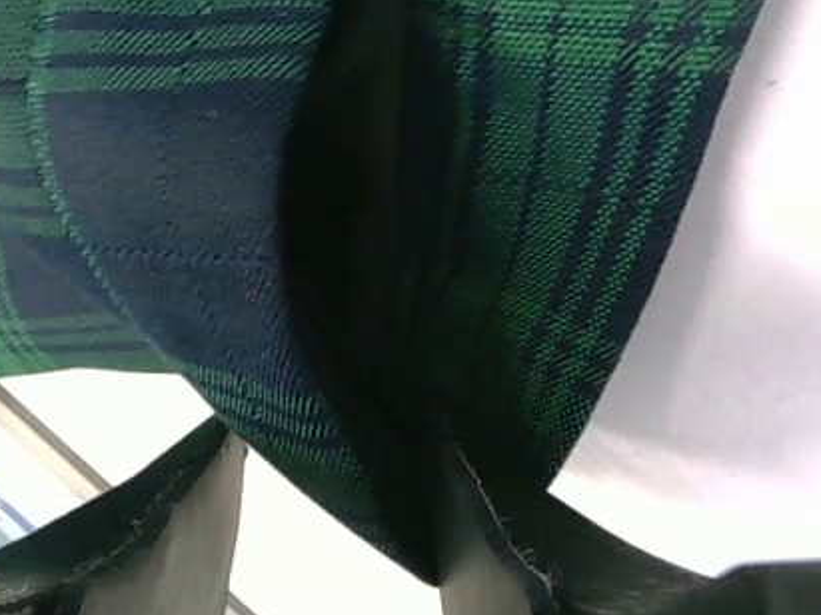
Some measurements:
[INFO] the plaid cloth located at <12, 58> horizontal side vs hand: left
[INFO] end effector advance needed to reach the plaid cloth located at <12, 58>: 2.0 centimeters
